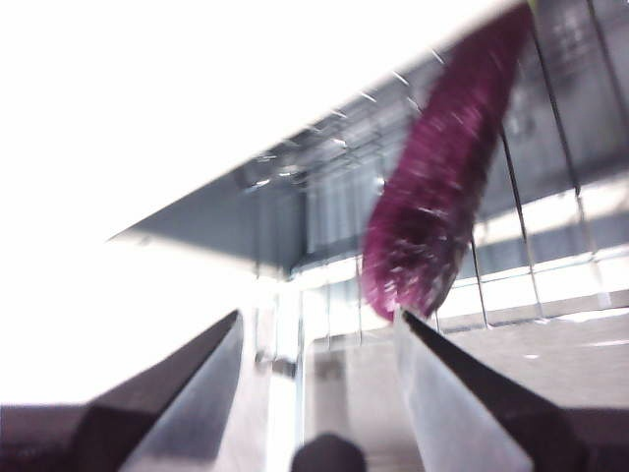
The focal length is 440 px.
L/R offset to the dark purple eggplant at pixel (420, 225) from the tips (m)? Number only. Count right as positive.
0.04
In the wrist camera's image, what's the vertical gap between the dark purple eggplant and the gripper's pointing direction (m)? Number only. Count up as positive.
0.01
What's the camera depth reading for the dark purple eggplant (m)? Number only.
0.18
